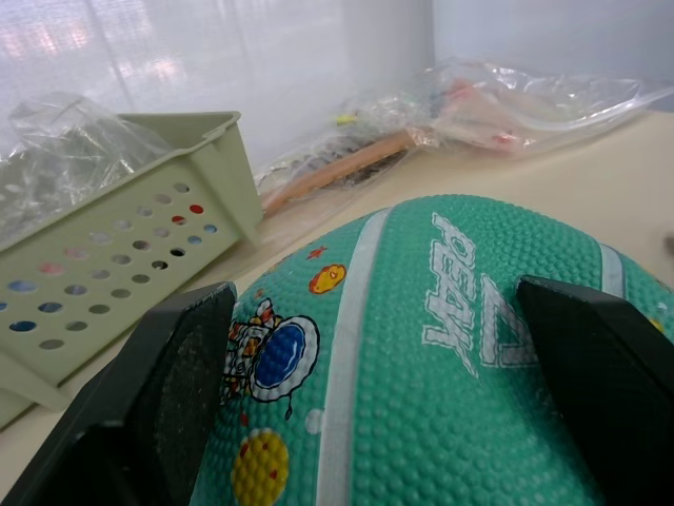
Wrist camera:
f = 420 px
From this vantage point, how far off is pixel [182, 191]? Tell me briefly.
Approximately 36.0 cm.
which one is more distant pixel [347, 208] or pixel [567, 328]
Answer in a sentence.
Pixel [347, 208] sits farther back.
In this picture, how far from the camera is pixel [129, 59]? Tell me briefly.
56.4 cm or so.
